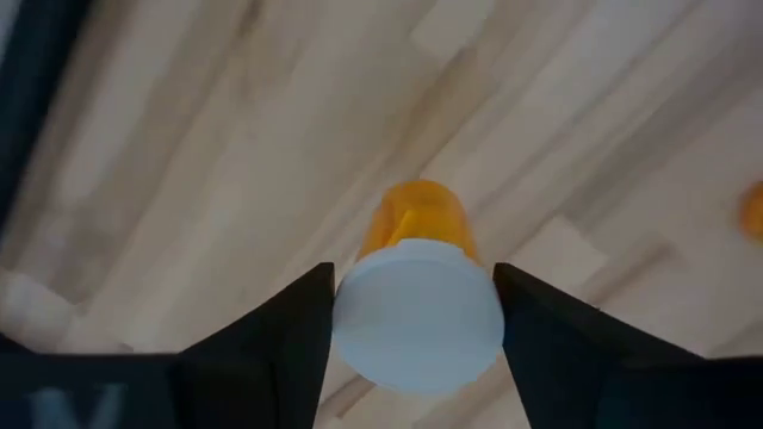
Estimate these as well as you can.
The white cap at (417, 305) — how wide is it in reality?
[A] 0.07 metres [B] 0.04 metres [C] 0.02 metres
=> [B] 0.04 metres
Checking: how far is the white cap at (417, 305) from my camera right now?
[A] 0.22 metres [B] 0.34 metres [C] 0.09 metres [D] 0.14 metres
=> [C] 0.09 metres
